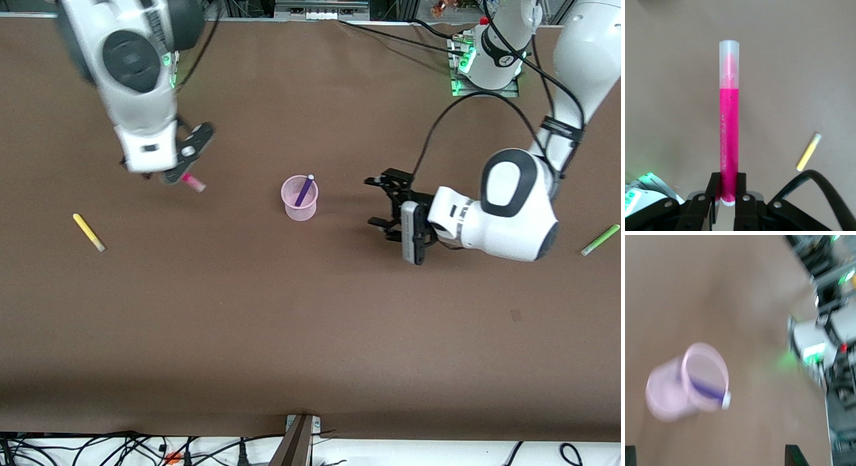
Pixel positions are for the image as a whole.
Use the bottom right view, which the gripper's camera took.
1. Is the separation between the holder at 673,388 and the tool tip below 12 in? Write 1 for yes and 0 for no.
1
